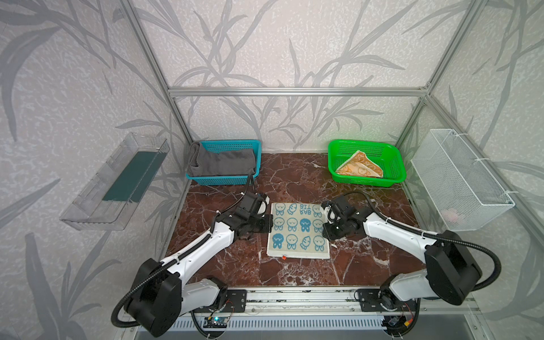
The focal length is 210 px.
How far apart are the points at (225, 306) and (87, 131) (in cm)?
70.0
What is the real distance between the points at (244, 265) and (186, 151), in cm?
72.0
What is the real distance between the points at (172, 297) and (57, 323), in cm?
38.8
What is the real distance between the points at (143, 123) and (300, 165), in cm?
75.7
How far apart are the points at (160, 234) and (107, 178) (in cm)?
37.6
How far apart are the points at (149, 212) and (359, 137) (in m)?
1.12
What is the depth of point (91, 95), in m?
0.61
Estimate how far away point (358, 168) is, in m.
1.11
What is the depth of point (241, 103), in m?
1.04
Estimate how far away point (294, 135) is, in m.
1.20
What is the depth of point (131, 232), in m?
0.77
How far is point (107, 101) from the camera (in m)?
0.67
